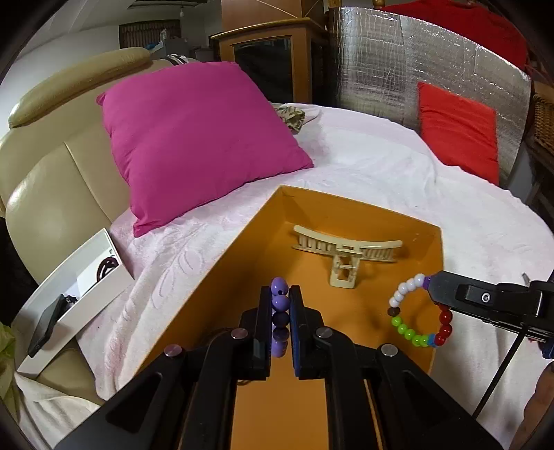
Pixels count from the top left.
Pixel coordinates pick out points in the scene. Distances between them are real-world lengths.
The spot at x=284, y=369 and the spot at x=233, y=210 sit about 25.9 cm from each other.
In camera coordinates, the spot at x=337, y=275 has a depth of 21.4 cm.
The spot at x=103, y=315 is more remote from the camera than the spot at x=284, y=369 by 5.6 cm.
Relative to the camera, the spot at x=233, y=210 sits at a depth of 34.8 cm.
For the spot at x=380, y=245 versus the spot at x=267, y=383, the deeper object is the spot at x=380, y=245.
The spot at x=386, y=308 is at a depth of 18.9 cm.
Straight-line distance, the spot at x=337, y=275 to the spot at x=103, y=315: 32.6 cm.
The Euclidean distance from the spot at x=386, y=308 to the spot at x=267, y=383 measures 13.8 cm.
